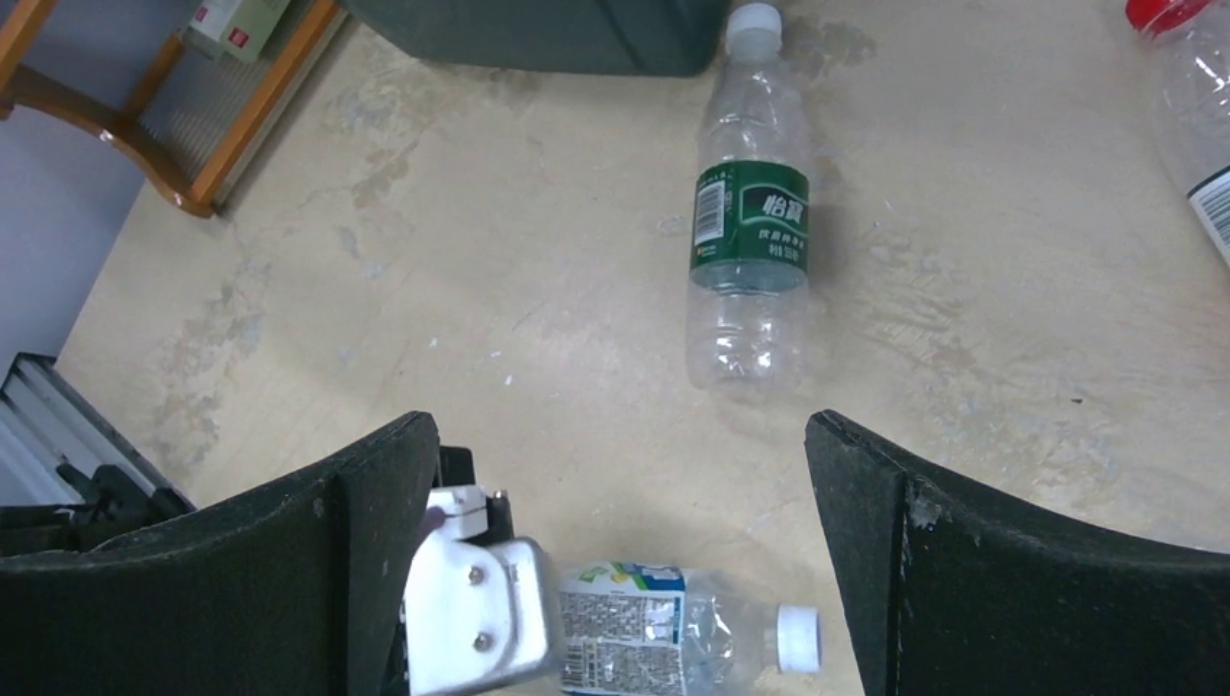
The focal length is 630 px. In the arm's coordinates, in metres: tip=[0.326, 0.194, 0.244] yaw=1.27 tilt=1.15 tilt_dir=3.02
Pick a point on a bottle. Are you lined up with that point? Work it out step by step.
Bottle: pixel (749, 332)
Spot straight below the gripper: (773, 463)
Error right in the image ~ 0.000 m
Error up in the image ~ 0.063 m
Image right, in the arm's axes = (cos(yaw), sin(yaw)) = (cos(1.27), sin(1.27)) = (0.296, 0.955)
Image up, in the arm's axes = (-sin(yaw), cos(yaw)) = (-0.955, 0.296)
Move = error right * image right + error up * image up = 0.000 * (0.296, 0.955) + 0.063 * (-0.955, 0.296) = (-0.060, 0.019) m
New position = tip + move = (0.326, 0.194) + (-0.060, 0.019) = (0.266, 0.213) m
Distance to move = sqrt((-0.060)**2 + 0.019**2) = 0.063 m
Lined up (within 0.02 m)? 0.063 >= 0.02, so no
